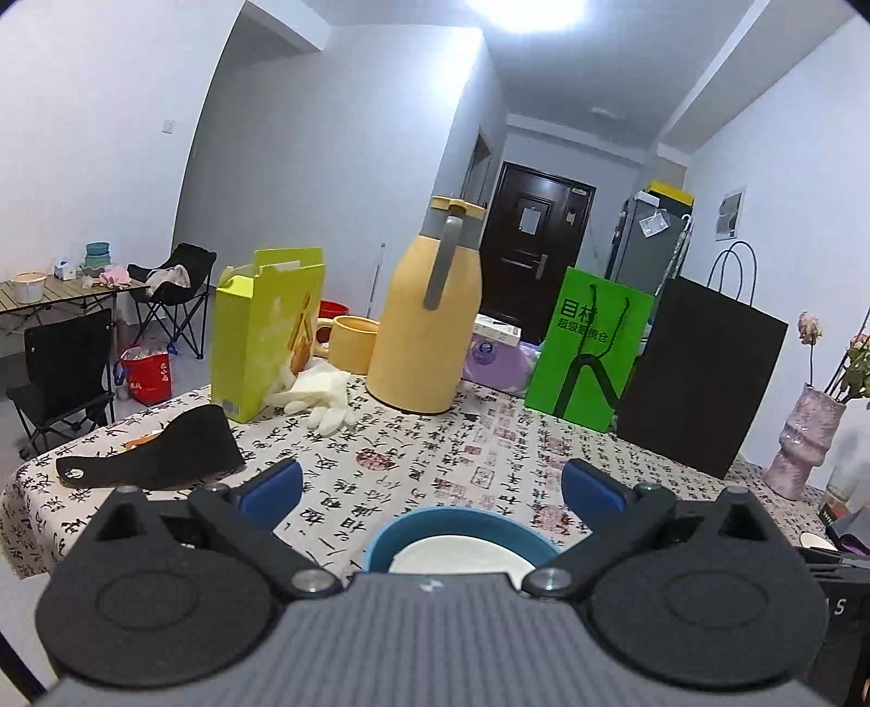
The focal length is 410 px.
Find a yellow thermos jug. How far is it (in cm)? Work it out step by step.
Pixel: (427, 327)
Edge pixels: (403, 411), (460, 199)
Size in pixels = √((460 - 403)² + (411 - 199)²) = 220 px
Actual size ≈ 32.6 cm
Depth = focal length · actual size / size in pixels = 410 · 32.6 / 220 = 60.8 cm
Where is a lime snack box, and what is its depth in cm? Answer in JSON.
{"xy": [267, 332], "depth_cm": 45.8}
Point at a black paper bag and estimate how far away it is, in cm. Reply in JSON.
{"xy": [702, 376], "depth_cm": 65.2}
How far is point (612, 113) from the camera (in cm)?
332.9
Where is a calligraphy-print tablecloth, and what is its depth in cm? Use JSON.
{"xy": [463, 452], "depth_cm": 54.6}
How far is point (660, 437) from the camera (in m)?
0.70
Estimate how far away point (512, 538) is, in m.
0.30
